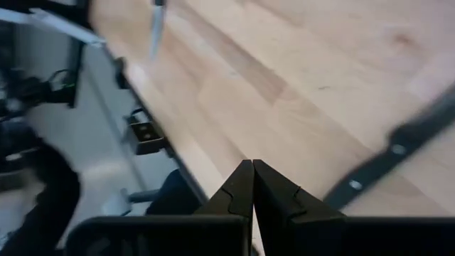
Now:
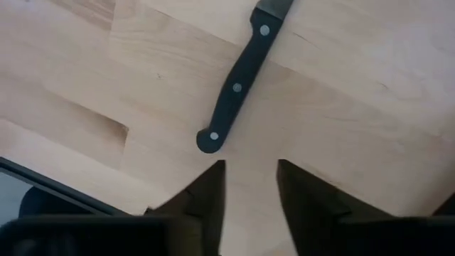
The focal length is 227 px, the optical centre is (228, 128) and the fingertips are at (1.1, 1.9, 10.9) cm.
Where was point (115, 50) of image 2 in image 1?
[271, 118]
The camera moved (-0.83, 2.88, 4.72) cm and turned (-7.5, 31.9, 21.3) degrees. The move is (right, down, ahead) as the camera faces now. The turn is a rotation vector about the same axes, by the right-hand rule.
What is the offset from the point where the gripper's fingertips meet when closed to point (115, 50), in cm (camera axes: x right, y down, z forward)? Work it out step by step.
In image 1: (271, 118)
Lens distortion: small
Corrected for the turn = (271, 118) rotated by (7.5, -31.9, -21.3) degrees = (129, 95)
Parallax in y = 95 - 50 = 45 px
Pixels from centre = 95 - 128 = -33 px
Depth = (focal length · move down - pixels from centre · move ahead) / parallax = (227 · 2.88 - (-33) · 4.72) / 45 = (653.76 - (-155.76)) / 45 = 809.52 / 45 = 18.0 cm
Right of the camera = (x - centre x) · depth / focal length = (115 - 228) · 18.0 / 227 = -9.0 cm
Down from the camera = (y - centre y) · depth / focal length = (50 - 128) · 18.0 / 227 = -6.2 cm
Offset = (right, down, depth) - fingertips = (-9.0, -6.2, 18.0) - (1.1, 1.9, 10.9) = (-10.1, -8.1, 7.1) cm
Is that point where the fingertips would close? no
